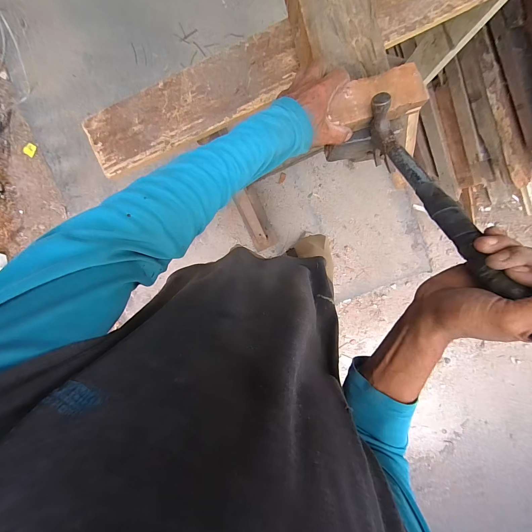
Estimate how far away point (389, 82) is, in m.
0.38
